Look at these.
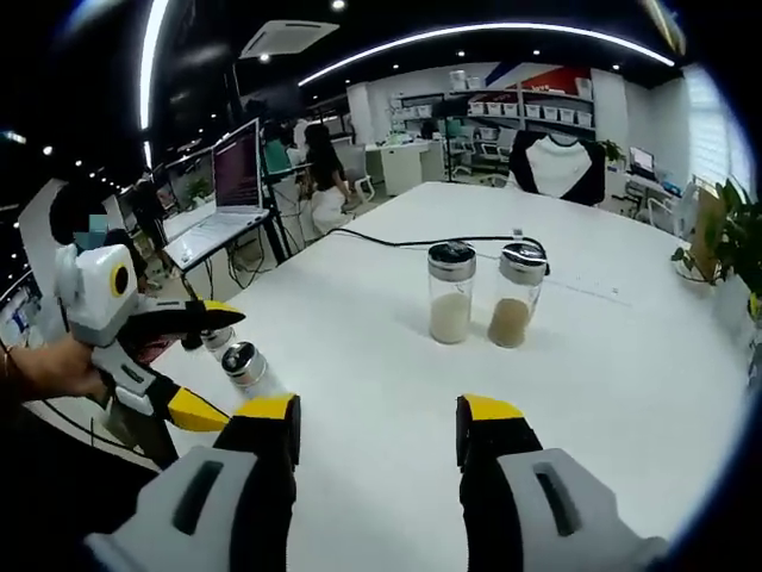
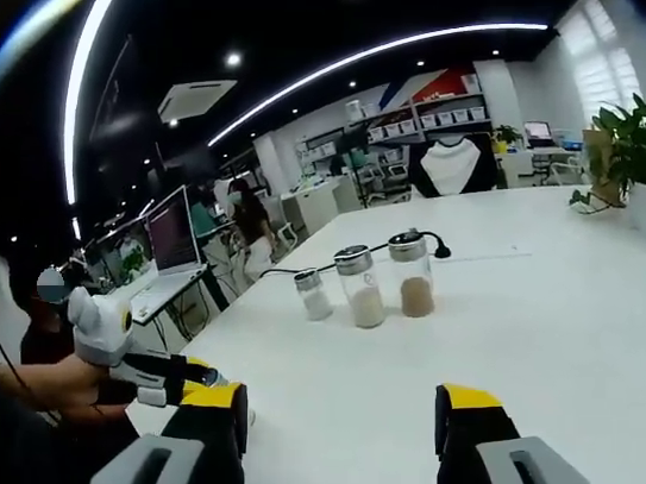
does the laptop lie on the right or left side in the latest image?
Left.
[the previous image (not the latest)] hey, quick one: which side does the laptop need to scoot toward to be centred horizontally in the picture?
Right.
